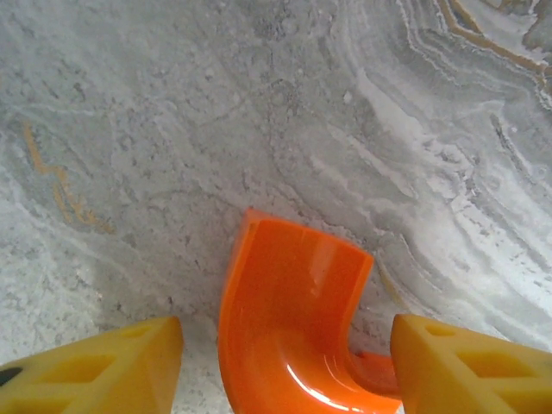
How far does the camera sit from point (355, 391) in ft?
0.30

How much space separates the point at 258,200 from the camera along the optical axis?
9.3 centimetres

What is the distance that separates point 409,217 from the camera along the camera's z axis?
100 millimetres

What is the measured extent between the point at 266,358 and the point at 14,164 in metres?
0.08

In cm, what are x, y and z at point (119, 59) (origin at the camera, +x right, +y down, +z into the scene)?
(-4.0, -3.7, 8.3)

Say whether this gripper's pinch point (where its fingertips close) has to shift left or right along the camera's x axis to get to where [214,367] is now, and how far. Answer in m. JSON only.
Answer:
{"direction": "left", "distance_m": 0.021}

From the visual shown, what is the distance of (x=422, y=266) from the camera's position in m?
0.10

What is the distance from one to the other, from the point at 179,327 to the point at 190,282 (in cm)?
1.2

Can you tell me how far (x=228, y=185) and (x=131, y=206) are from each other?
0.03m

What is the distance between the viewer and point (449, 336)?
2.91 inches

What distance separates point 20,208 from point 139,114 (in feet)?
0.13

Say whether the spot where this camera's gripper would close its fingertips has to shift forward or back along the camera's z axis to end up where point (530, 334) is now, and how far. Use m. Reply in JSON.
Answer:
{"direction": "forward", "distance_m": 0.020}

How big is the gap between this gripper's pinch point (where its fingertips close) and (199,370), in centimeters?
2.8

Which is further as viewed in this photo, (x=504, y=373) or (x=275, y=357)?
(x=275, y=357)

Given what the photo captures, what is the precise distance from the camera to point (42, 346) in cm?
9.1

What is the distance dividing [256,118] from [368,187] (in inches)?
1.46

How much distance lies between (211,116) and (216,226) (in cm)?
2.9

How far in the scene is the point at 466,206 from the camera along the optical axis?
0.10m

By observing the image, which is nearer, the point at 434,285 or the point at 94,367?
the point at 94,367

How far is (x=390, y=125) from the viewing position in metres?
0.10

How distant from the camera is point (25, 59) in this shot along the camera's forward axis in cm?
8.0

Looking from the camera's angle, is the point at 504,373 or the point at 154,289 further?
the point at 154,289

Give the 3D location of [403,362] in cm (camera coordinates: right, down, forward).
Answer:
(3.1, 3.9, 8.4)

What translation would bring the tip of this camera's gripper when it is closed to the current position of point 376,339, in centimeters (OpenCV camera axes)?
(2.9, 0.6, 1.2)

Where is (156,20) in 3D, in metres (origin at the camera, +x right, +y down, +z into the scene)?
(-0.031, -0.046, 0.083)
